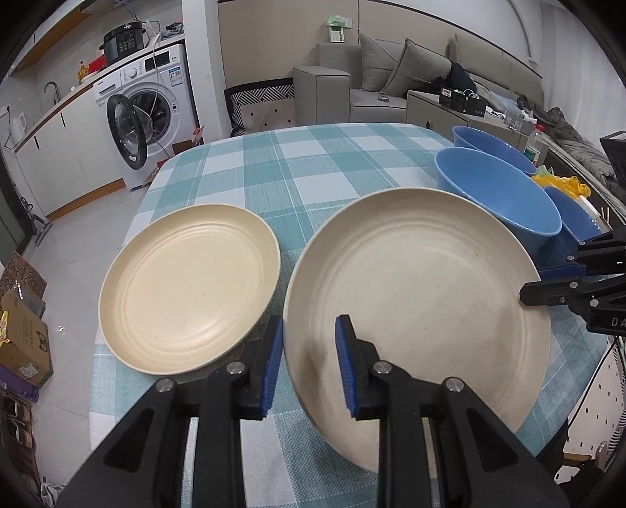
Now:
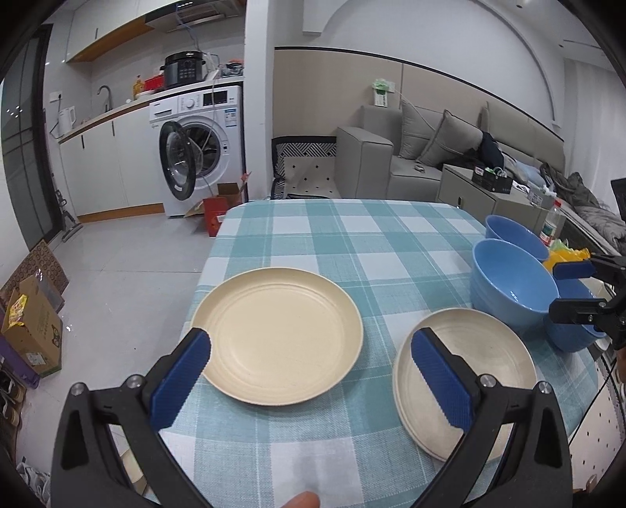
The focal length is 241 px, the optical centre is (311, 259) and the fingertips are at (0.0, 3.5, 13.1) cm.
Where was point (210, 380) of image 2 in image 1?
[117, 354]
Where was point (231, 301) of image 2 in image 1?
[143, 257]
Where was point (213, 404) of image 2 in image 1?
[127, 378]
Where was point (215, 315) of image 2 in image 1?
[128, 276]
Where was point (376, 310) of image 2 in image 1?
[310, 236]
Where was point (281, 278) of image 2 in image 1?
[197, 219]
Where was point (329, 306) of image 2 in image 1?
[246, 240]
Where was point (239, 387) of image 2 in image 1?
[148, 355]
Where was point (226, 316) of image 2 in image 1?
[138, 275]
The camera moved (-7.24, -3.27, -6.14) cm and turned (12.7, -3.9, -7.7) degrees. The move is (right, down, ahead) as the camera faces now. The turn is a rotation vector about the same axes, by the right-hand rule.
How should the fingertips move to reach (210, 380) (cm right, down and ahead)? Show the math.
In image 1: (117, 354)
Lens distortion: too large to triangulate
Depth ≈ 19.6 cm
Right of the camera ≈ -9.7 cm
Down from the camera ≈ 11.6 cm
From the fingertips = (right, down, depth) - fingertips = (-9.7, 11.6, 19.6) - (0.0, 3.5, 13.1) = (-9.7, 8.1, 6.5) cm
Would closing now pinch that exact spot? no
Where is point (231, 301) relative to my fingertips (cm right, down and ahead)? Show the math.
In image 1: (143, 257)
Lens distortion: too large to triangulate
Depth ≈ 30.3 cm
Right of the camera ≈ -10.6 cm
Down from the camera ≈ 5.6 cm
From the fingertips = (right, down, depth) - fingertips = (-10.6, 5.6, 30.3) - (0.0, 3.5, 13.1) = (-10.6, 2.1, 17.2) cm
Would closing now pinch that exact spot? no
